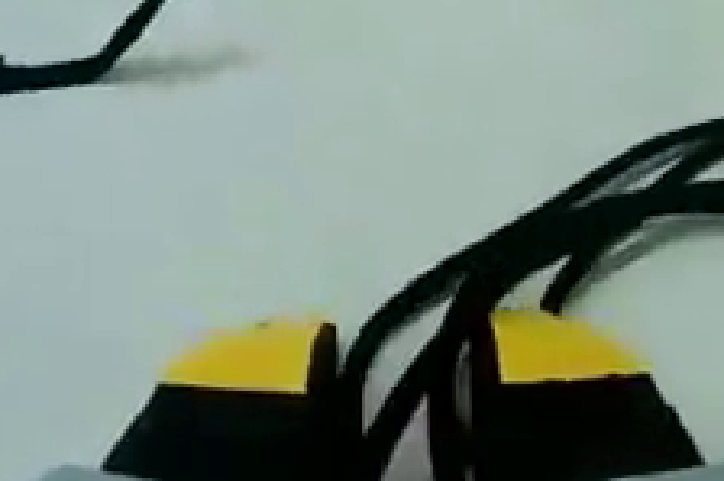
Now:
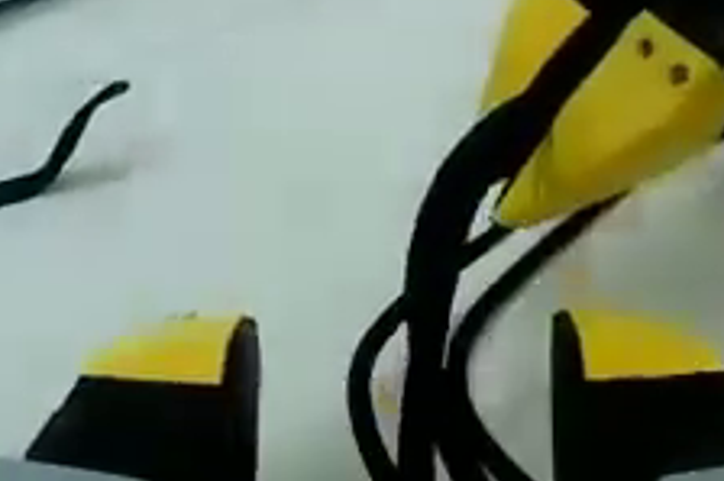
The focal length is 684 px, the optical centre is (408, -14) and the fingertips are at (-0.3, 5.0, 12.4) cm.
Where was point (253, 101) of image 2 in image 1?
[335, 21]
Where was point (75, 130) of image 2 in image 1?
[138, 22]
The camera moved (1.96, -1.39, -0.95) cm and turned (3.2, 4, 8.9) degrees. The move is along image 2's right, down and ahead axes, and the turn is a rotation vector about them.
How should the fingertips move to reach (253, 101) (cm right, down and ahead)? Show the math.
Same point in image 1: (335, 21)
Lens distortion: too large to triangulate
Estimated depth ~ 28.2 cm
Right of the camera ~ -6.6 cm
Down from the camera ~ 4.9 cm
From the fingertips = (right, down, depth) - fingertips = (-6.6, 4.9, 28.2) - (-0.3, 5.0, 12.4) = (-6.3, -0.1, 15.8) cm
Is that point where the fingertips would close? no
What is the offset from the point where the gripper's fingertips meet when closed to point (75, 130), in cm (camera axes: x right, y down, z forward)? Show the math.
Same point in image 1: (138, 22)
Lens distortion: too large to triangulate
Estimated depth ~ 24.0 cm
Right of the camera ~ -13.0 cm
Down from the camera ~ 5.6 cm
From the fingertips = (right, down, depth) - fingertips = (-13.0, 5.6, 24.0) - (-0.3, 5.0, 12.4) = (-12.7, 0.6, 11.6) cm
Is that point where the fingertips would close? no
